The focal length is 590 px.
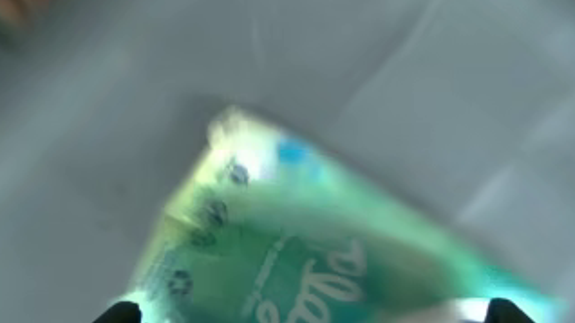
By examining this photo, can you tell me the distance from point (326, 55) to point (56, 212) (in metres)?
0.075

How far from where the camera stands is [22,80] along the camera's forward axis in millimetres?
134

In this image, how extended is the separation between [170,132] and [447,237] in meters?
0.070

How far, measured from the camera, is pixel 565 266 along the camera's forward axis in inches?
5.55

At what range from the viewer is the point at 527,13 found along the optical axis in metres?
0.142

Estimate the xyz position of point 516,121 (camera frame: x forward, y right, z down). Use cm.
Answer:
(14.2, 5.5, -1.0)

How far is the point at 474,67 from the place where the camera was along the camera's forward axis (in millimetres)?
143

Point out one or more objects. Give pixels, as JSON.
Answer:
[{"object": "green packet", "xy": [299, 276]}]

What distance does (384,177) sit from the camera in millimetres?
142

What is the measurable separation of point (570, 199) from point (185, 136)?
0.307 ft

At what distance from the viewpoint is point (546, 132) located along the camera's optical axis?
0.467ft

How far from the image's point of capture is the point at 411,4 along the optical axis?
143 mm

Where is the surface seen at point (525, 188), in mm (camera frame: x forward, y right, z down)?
(142, 57, 6)

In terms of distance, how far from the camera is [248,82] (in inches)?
5.57

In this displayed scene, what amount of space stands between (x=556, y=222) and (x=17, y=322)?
0.130m
